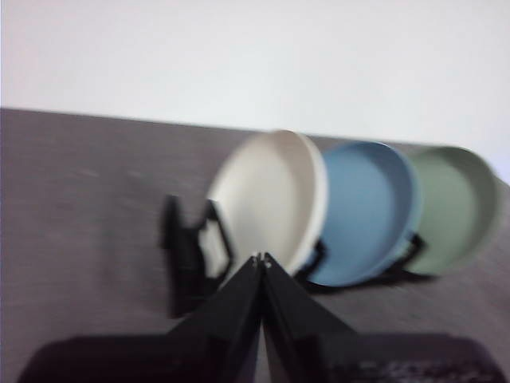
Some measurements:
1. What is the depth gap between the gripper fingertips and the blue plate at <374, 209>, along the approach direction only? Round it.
Still 0.31m.
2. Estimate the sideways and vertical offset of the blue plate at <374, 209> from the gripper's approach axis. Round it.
It's 0.15m right and 0.11m down.
